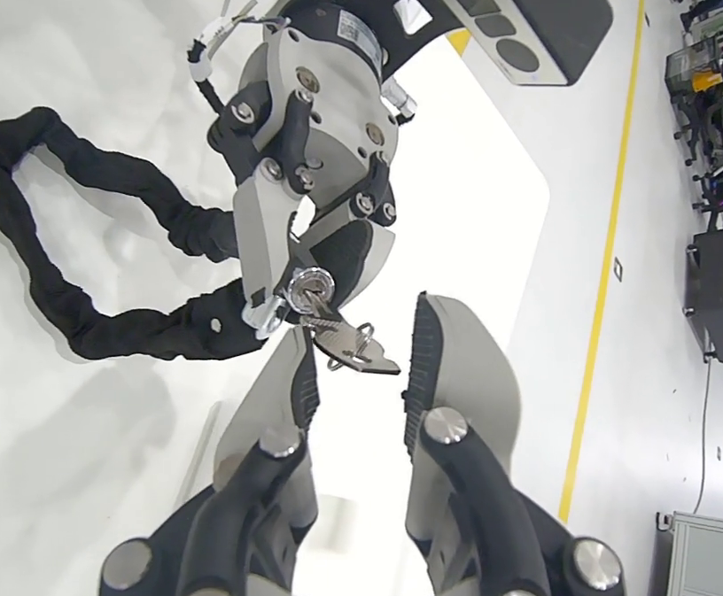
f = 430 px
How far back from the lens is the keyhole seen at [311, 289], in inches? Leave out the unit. 6.8
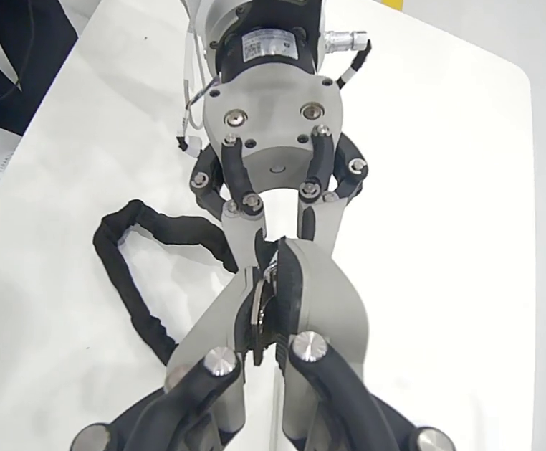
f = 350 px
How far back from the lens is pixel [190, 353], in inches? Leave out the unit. 3.6
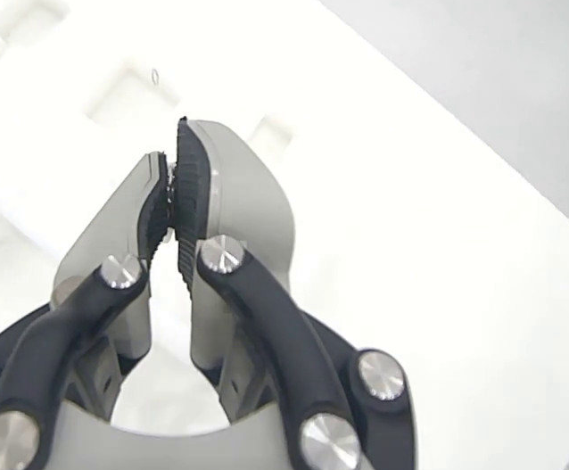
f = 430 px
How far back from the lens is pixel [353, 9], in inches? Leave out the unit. 42.4
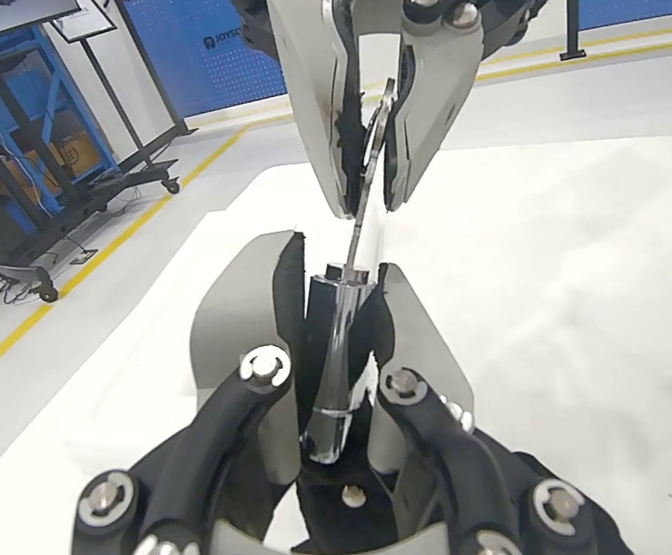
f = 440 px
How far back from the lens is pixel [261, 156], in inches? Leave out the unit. 104.9
